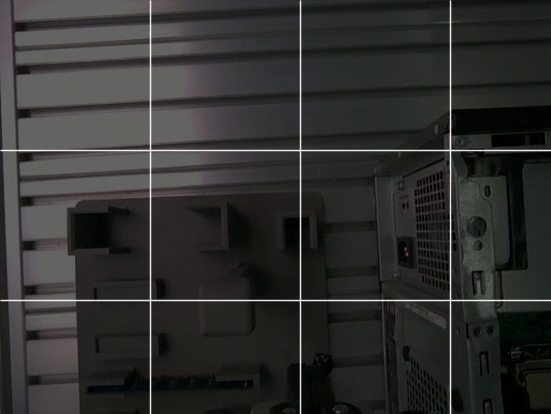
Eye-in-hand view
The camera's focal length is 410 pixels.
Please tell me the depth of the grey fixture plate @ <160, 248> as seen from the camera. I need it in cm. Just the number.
35.5

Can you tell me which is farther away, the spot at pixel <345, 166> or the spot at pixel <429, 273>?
spot at pixel <345, 166>

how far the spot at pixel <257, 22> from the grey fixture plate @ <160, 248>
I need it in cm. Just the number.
22.1

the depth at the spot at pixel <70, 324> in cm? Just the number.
35.7

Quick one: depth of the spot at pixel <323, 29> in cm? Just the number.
37.5

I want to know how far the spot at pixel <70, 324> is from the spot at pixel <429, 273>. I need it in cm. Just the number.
30.5

